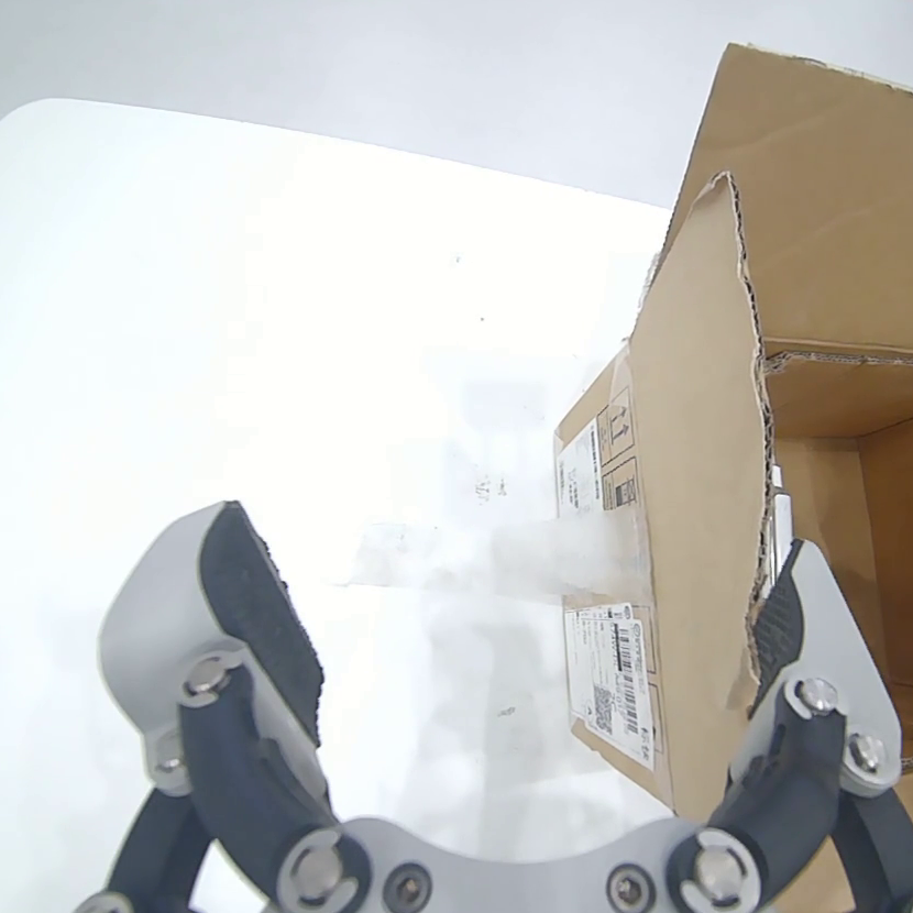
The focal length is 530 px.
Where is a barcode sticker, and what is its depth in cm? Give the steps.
Position in the image: (611, 697)
Endpoints: (599, 607), (615, 745)
Size in pixels = sqrt((615 - 599)**2 + (745 - 607)**2) = 139 px
Actual size ~ 8.0 cm
Depth = focal length * actual size / size in pixels = 530 * 8.0 / 139 = 30.5 cm
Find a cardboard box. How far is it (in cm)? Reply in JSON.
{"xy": [879, 262], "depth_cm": 25.8}
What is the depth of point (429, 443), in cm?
39.8
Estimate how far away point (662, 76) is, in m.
1.273
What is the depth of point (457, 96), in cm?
112.5
